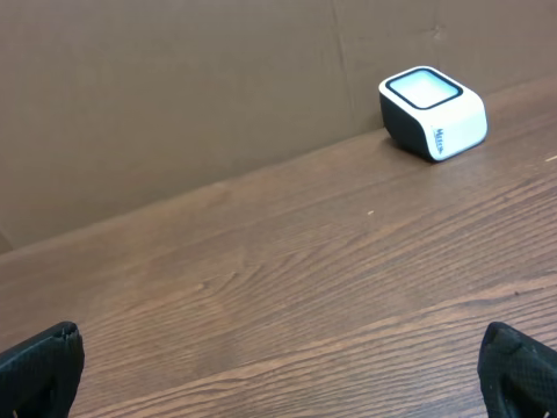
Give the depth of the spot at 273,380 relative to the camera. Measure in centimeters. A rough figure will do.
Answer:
28 cm
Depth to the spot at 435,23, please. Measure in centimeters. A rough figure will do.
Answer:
56 cm
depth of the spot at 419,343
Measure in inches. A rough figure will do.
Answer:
11 in
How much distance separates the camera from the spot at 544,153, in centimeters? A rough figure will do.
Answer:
43 cm
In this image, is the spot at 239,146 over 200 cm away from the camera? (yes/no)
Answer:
No
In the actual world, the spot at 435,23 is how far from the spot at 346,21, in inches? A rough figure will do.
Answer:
5 in
